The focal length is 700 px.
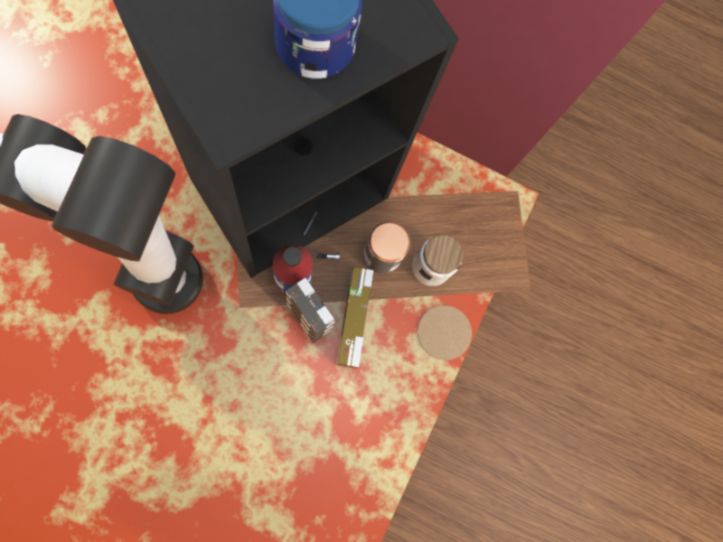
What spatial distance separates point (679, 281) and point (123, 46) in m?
1.730

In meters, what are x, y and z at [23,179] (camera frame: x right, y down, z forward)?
(-0.408, -0.111, 0.844)

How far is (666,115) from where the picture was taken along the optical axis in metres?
2.286

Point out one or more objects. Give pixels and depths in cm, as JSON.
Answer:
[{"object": "can", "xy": [386, 247], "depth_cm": 122.3}, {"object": "box", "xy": [354, 318], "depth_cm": 125.8}, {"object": "coaster", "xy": [445, 332], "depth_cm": 131.1}]

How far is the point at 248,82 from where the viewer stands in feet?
2.449

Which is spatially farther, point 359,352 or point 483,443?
point 483,443

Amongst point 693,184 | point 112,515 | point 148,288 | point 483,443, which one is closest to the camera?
point 148,288

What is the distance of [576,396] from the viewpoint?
6.786 ft

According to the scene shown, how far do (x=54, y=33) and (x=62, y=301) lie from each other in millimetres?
530

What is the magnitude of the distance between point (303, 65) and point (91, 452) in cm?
82.7

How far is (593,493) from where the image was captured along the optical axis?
6.613ft

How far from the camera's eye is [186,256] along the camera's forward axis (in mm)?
1153

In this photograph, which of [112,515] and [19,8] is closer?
[112,515]

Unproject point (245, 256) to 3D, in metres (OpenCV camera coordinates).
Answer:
(-0.188, -0.023, 1.127)

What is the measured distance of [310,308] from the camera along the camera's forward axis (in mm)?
1136

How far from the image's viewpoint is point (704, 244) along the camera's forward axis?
220.7 cm

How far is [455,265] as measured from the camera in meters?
1.222

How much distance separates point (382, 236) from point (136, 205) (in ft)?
1.841
